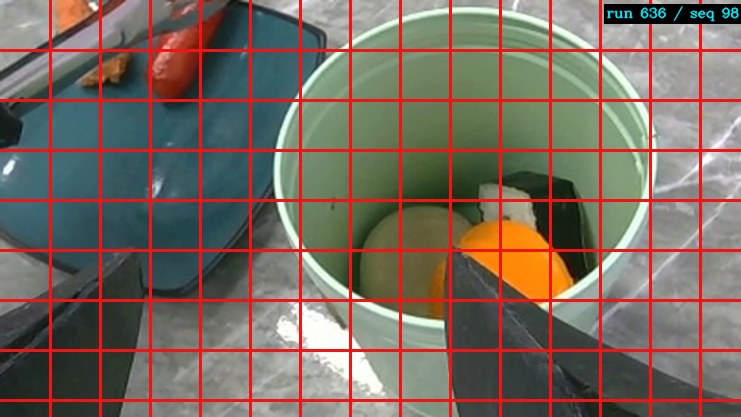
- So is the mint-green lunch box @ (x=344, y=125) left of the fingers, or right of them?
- right
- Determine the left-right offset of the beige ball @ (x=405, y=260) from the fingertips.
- 4.4 centimetres to the right
